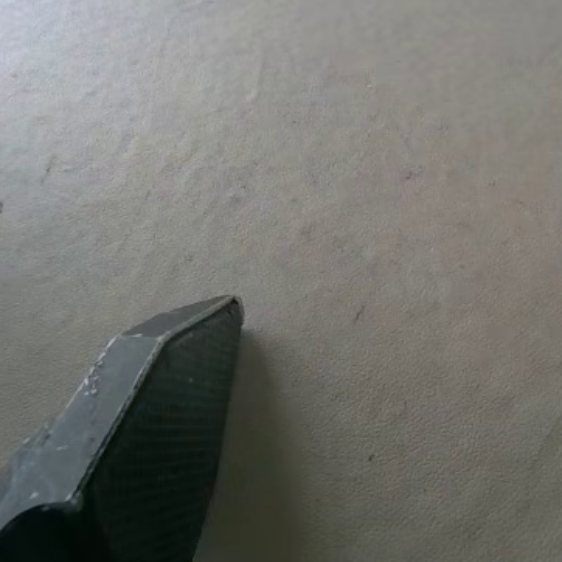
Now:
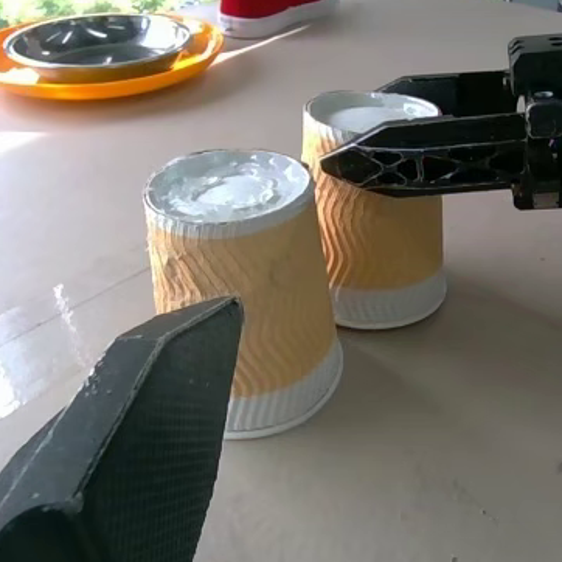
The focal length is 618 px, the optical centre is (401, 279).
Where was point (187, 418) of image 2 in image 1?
on the gripper
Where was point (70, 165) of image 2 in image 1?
out of view
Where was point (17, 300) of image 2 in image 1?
out of view
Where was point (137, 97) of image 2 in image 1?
out of view
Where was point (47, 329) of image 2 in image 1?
out of view
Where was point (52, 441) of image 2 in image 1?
on the gripper
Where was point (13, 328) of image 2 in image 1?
out of view
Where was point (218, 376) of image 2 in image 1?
on the gripper
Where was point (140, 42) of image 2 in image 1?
out of view
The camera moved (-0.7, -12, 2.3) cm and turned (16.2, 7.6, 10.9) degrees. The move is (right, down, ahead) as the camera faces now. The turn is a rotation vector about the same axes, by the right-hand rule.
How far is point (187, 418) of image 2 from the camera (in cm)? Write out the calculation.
Same point in image 1: it moves with the camera, so can't triangulate
Depth ≈ 7.7 cm
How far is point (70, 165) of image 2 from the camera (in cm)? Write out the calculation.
Same point in image 1: out of view, so can't triangulate
Depth ≈ 39.2 cm
